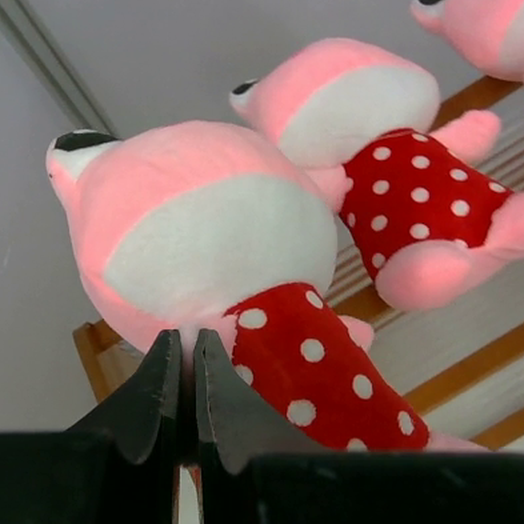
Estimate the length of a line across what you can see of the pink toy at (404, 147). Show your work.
Physical size ≈ 15.8 cm
Opposite edges: (321, 40), (499, 269)
Size in the image = √((499 − 321)² + (269 − 40)²) = 290 px
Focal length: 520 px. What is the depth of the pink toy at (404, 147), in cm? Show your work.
Distance from the camera = focal length × physical size / size in the image = 520 × 15.8 / 290 = 28.3 cm
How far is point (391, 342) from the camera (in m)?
0.58
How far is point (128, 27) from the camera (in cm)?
54.5
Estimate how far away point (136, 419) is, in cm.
8.3
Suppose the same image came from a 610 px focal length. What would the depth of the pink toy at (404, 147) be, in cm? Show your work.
Distance from the camera = focal length × physical size / size in the image = 610 × 15.8 / 290 = 33.2 cm
